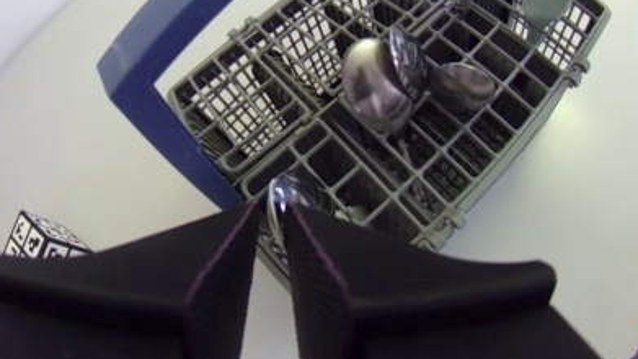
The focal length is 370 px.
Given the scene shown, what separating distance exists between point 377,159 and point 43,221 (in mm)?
318

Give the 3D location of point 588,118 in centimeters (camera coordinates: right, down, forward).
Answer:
(22.4, -3.7, 24.3)

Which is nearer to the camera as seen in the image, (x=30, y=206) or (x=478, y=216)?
(x=478, y=216)

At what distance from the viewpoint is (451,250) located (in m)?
0.24

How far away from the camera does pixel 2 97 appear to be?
44.1 cm

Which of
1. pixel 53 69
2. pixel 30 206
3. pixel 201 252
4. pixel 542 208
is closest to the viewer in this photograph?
pixel 201 252

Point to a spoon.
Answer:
(279, 190)

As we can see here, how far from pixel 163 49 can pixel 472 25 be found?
0.494ft

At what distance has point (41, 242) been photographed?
24.9cm

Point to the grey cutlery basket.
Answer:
[214,124]

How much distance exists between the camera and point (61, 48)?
43.4 cm

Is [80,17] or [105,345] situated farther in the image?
[80,17]

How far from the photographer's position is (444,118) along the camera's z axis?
148 millimetres

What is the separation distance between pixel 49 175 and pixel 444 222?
1.377 feet

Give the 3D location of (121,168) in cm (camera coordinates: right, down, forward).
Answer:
(-19.4, -0.5, 32.9)

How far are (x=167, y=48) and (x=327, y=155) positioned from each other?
0.09 metres

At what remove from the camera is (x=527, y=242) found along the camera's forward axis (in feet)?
0.76

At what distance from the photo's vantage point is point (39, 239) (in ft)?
0.82

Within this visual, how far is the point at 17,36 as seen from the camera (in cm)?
46.1
